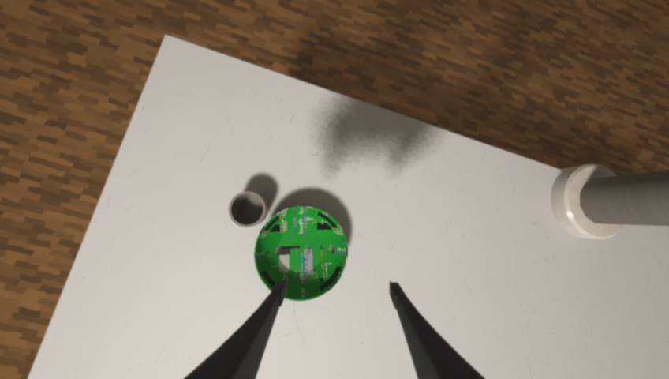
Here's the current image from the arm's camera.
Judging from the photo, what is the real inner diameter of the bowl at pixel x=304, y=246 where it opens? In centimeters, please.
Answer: 8
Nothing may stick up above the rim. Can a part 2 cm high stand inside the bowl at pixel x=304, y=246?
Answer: yes
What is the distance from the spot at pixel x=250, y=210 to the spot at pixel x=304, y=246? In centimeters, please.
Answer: 7
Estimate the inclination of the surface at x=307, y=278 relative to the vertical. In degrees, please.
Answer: 50
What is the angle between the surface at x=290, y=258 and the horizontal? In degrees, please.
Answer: 0
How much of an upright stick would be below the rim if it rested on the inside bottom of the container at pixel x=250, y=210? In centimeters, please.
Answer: 3
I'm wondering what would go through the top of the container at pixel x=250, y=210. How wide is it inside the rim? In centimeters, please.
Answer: 3
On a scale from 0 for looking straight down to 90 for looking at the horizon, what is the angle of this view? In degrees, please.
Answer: 10
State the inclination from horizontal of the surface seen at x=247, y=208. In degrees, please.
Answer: 0
